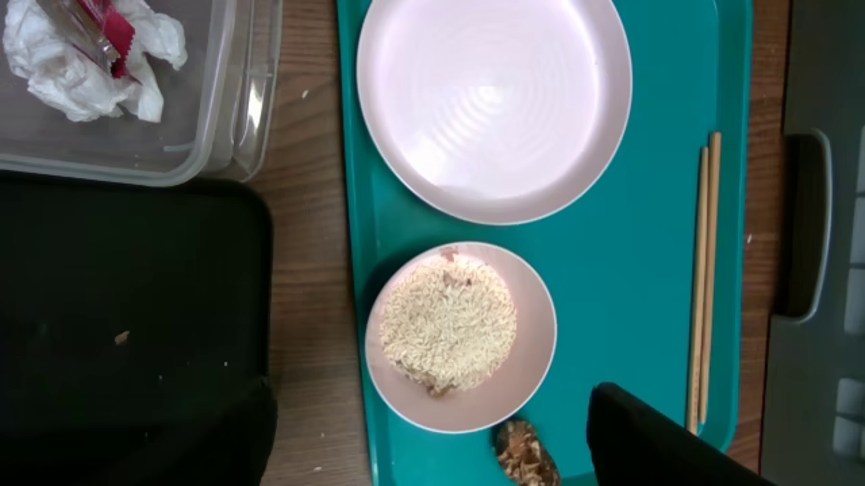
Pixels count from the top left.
the white bowl at (464, 412) forward separation from the fingertips along the gripper's pointing direction:
5 in
alignment offset from the gripper axis to the white bowl at (464, 412):
1 in right / 6 in down
